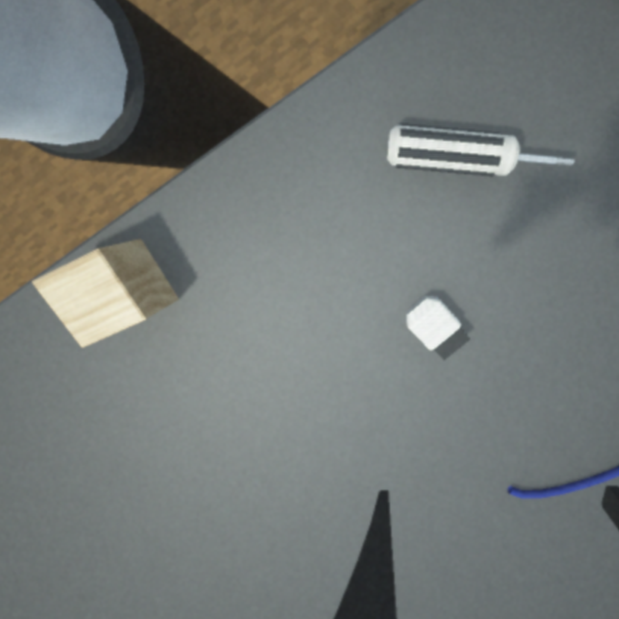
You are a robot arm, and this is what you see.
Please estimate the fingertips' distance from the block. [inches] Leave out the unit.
8.7
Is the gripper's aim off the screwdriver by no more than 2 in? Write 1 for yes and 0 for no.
0
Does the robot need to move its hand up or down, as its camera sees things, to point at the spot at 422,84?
up
